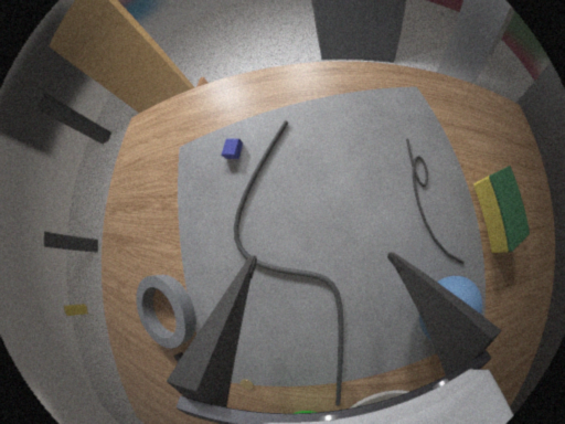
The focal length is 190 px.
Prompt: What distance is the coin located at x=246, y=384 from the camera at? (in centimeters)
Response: It's roughly 17.7 cm from the lens.

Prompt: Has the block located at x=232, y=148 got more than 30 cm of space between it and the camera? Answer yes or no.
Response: no

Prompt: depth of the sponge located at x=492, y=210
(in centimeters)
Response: Around 13.0 cm.

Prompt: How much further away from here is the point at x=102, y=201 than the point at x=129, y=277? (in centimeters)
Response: 138.2 cm.

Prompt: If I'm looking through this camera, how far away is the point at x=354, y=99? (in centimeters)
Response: I'd estimate 21.8 cm.

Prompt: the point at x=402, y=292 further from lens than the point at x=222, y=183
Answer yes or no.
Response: no

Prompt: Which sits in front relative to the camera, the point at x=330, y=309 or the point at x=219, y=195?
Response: The point at x=330, y=309 sits closer.

